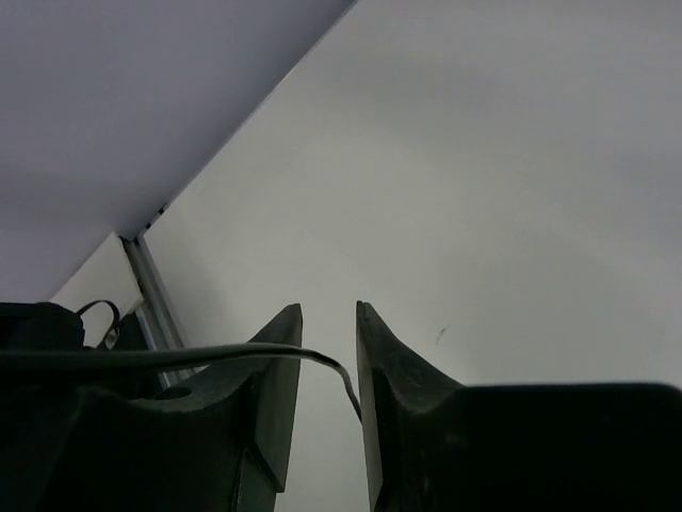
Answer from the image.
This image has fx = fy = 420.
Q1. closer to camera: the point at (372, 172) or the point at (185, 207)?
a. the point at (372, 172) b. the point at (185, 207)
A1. a.

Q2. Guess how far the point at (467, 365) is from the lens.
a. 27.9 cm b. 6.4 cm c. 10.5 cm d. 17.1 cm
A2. a.

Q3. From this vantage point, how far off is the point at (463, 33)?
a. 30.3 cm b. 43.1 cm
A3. b.

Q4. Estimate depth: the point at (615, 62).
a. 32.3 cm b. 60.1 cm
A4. a.

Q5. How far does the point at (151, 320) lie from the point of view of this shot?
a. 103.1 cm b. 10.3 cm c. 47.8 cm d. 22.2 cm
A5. c.

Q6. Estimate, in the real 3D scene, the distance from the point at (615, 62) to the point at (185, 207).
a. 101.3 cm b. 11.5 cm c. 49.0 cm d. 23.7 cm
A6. c.

